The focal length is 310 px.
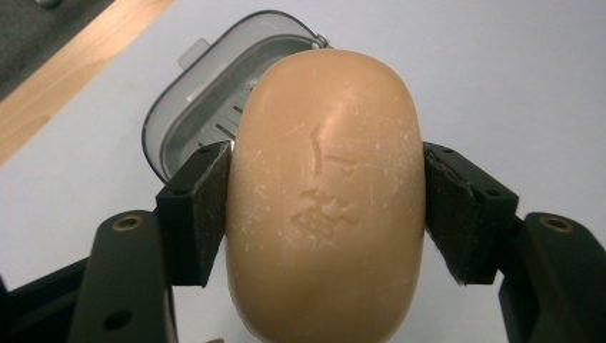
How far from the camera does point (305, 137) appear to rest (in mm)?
81

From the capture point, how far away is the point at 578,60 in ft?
0.780

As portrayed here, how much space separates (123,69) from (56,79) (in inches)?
2.94

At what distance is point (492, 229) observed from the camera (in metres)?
0.072

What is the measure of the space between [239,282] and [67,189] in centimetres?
20.4

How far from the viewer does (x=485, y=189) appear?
2.88 inches

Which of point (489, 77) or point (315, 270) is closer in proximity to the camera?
point (315, 270)

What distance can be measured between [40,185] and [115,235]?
21.2cm

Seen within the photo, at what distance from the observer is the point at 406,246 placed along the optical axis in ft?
0.272

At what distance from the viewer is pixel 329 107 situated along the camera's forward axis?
0.083 m

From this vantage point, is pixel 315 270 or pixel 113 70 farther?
pixel 113 70

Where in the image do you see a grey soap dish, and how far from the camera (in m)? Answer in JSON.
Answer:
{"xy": [207, 107], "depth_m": 0.196}

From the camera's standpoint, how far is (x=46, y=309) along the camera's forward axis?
64 millimetres

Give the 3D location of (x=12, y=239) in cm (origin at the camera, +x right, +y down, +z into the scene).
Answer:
(-19.9, 4.6, 21.0)

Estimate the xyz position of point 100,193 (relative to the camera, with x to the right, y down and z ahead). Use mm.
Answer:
(-143, 15, 218)

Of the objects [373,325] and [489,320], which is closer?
[373,325]

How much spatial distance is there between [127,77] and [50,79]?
85 mm

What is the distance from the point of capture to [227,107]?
0.199 m
